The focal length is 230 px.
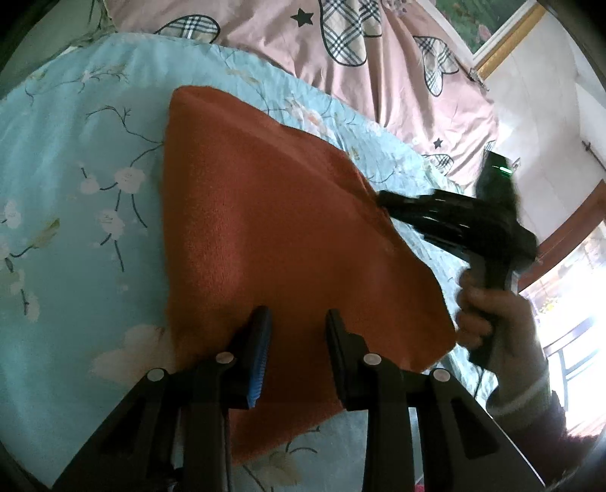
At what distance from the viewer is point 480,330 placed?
0.155m

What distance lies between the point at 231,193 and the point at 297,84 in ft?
1.339

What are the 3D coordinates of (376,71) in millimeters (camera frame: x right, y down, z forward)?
(188, -435, 407)

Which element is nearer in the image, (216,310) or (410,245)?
(216,310)

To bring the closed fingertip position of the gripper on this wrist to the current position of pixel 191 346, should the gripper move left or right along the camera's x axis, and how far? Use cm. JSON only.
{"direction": "left", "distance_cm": 4.8}

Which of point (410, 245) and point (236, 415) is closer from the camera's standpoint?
point (236, 415)

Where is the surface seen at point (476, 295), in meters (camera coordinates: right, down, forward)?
(0.158, 0.037, 0.161)

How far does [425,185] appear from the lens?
1.744ft

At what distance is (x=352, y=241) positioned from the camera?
19.2cm

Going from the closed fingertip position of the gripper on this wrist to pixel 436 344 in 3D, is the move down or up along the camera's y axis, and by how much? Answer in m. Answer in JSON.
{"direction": "down", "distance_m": 0.049}

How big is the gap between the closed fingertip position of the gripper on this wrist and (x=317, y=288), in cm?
2.6

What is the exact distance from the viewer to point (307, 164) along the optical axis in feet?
0.745

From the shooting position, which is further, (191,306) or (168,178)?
(168,178)

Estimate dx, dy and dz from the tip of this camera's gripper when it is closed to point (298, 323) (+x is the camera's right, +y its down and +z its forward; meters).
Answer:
(0.001, 0.006, 0.000)

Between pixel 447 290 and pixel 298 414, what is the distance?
1.025ft

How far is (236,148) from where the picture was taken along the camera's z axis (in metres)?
0.159

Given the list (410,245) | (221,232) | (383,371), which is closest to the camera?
(383,371)

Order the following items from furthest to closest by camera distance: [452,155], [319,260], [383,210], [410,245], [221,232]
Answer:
[452,155]
[410,245]
[383,210]
[319,260]
[221,232]

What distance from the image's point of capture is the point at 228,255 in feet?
0.392

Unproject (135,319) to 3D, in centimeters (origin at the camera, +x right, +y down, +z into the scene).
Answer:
(-8.9, 3.6, 10.2)

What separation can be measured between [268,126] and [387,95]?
0.442m

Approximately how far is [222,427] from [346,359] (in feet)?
0.167

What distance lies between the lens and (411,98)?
48.9 centimetres

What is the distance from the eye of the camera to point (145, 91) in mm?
188

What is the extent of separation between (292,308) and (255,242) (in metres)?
0.045

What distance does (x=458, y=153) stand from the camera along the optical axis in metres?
0.654
